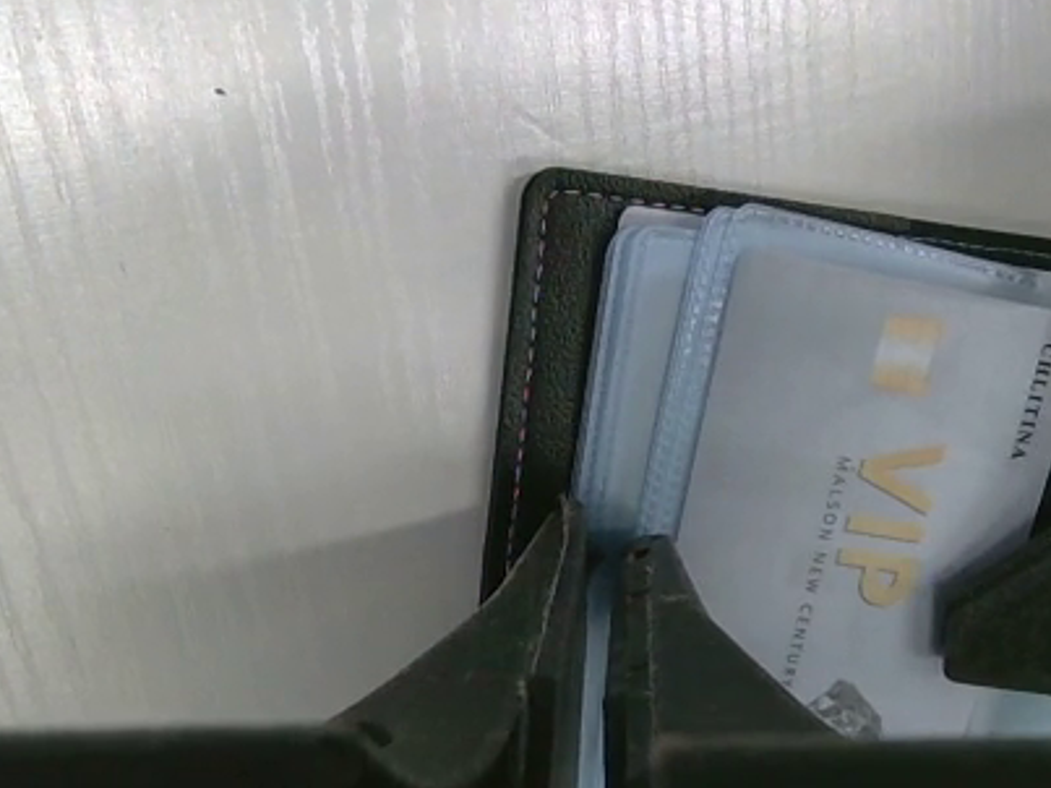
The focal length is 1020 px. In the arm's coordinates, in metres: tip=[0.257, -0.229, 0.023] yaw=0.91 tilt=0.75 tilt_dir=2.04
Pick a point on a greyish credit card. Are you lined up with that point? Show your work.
Greyish credit card: at (882, 424)
Going straight down, the gripper lands at: (598, 536)
Gap right in the image ≈ 0.039 m
Gap up in the image ≈ 0.018 m
Image right, in the arm's axes = (cos(yaw), sin(yaw)) = (cos(0.91), sin(0.91)) = (0.614, 0.790)
Image up, in the arm's axes = (-sin(yaw), cos(yaw)) = (-0.790, 0.614)
Move = gap right × image right + gap up × image up = 0.039 × (0.614, 0.790) + 0.018 × (-0.790, 0.614) = (0.010, 0.042) m
Goal = tip + move = (0.257, -0.229) + (0.010, 0.042) = (0.267, -0.187) m
Distance to move = √(0.010² + 0.042²) = 0.043 m
Lined up (within 0.02 m)? 0.043 ≥ 0.02, so no
